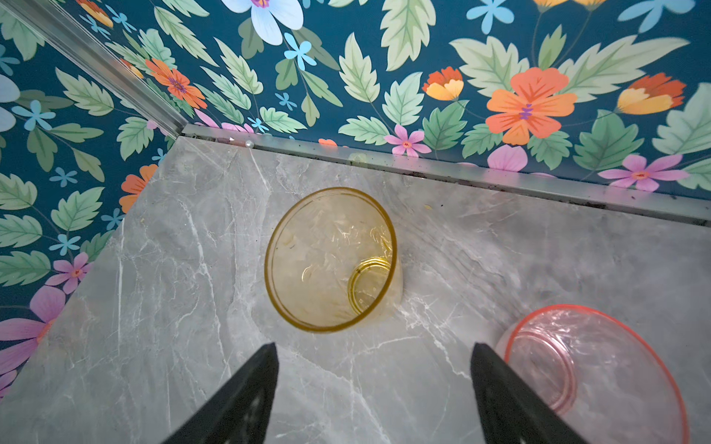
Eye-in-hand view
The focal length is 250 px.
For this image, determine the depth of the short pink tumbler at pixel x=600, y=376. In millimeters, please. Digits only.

206

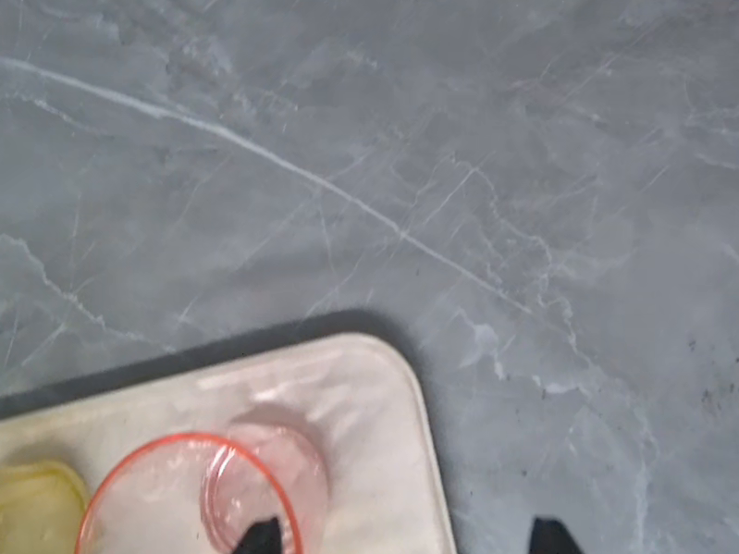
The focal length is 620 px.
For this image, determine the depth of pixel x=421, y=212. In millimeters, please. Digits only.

322

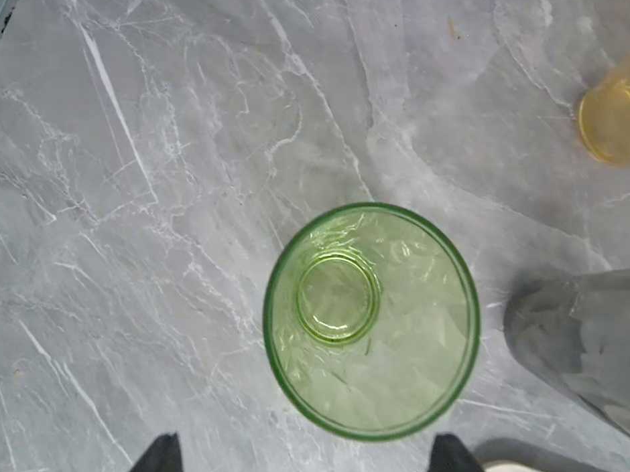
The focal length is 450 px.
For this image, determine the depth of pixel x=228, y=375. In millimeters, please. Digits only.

308

